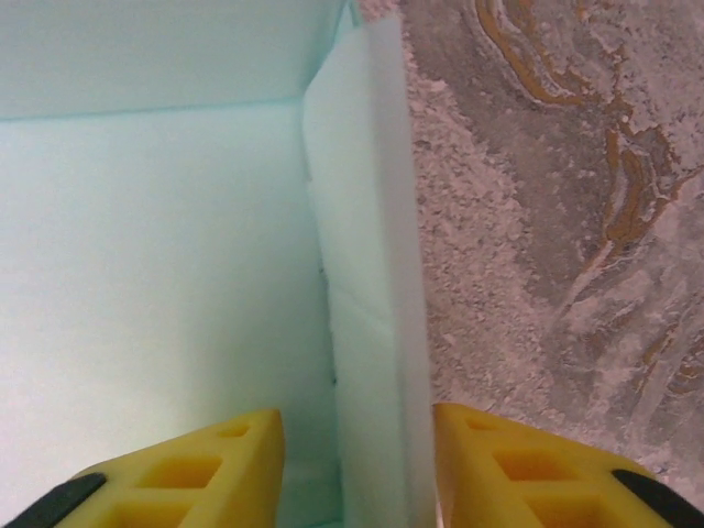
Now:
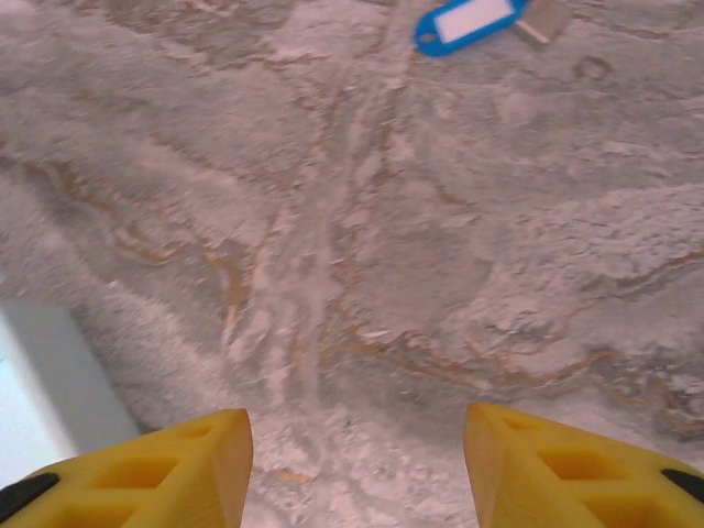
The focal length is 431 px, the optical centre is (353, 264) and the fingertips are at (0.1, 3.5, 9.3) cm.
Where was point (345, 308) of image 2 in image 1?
out of view
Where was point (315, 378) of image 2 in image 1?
[658, 399]
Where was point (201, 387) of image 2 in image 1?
[505, 346]
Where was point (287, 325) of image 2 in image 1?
[665, 310]
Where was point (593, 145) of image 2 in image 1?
out of view
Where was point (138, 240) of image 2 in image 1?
[522, 31]
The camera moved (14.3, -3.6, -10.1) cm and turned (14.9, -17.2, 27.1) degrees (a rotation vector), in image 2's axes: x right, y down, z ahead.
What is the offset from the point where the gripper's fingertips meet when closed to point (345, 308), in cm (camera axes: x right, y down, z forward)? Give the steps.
Same point in image 1: out of view, so can't triangulate
Depth by eye ≈ 18.1 cm
Right of the camera = (x − centre x) × depth / focal length = (345 − 353) × 18.1 / 431 = -0.3 cm
Down from the camera = (y − centre y) × depth / focal length = (308 − 264) × 18.1 / 431 = 1.8 cm
Offset = (right, down, depth) − fingertips = (-0.3, 1.8, 18.1) − (0.1, 3.5, 9.3) = (-0.4, -1.7, 8.8) cm
Would the fingertips close on that exact spot? no
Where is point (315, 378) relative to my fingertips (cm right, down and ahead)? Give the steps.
Same point in image 1: (658, 399)
Lens distortion: small
Without the rotation = (658, 399) rotated by (-14.9, 17.2, -27.1) degrees = (1042, 331)
Shift in x = 1042 − 315 = 727 px
Pixels from centre = 1042 − 353 = 689 px
Depth = (focal length × move right − pixels from centre × move ahead) / shift = (431 × 14.3 − 689 × (-10.1)) / 727 = (6163.3 − (-6958.9)) / 727 = 13122.2 / 727 = 18.0 cm
Right of the camera = (x − centre x) × depth / focal length = (315 − 353) × 18.0 / 431 = -1.6 cm
Down from the camera = (y − centre y) × depth / focal length = (378 − 264) × 18.0 / 431 = 4.8 cm
Offset = (right, down, depth) − fingertips = (-1.6, 4.8, 18.0) − (0.1, 3.5, 9.3) = (-1.7, 1.3, 8.7) cm
Would the fingertips close on that exact spot? no
